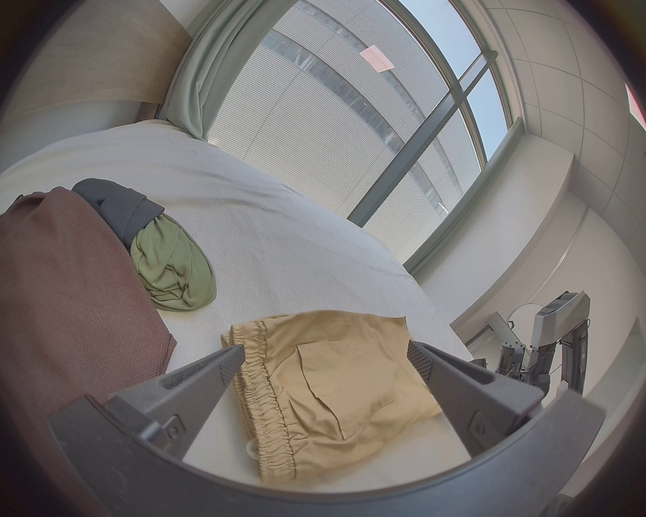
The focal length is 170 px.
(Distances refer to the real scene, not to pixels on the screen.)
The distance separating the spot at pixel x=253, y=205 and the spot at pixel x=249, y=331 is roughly 435 mm.
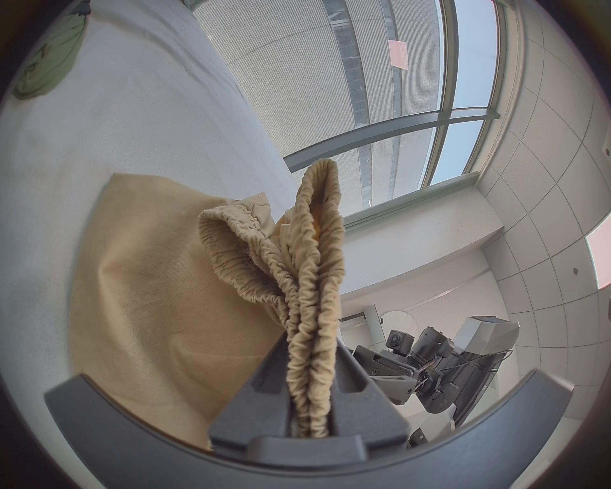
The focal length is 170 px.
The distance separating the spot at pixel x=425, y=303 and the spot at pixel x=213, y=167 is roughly 2843 mm.
